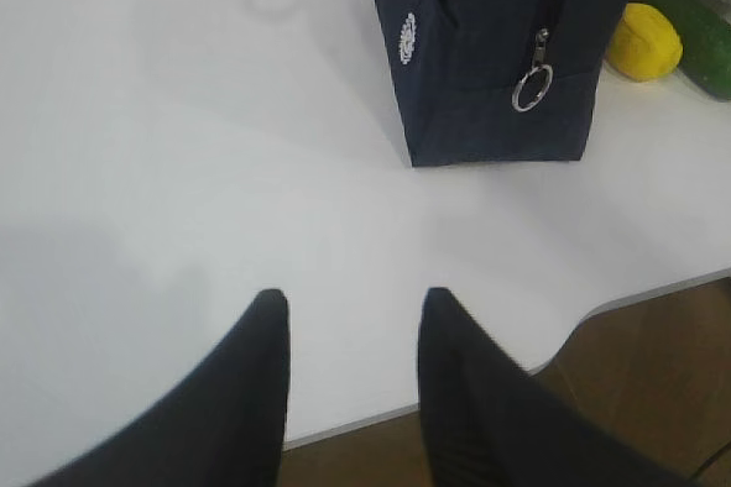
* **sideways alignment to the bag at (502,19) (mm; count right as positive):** +80
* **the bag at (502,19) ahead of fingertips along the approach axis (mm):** 228
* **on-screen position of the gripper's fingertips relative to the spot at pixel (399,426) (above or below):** above
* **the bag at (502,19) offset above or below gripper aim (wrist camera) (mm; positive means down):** -36
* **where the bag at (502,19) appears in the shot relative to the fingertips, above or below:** above
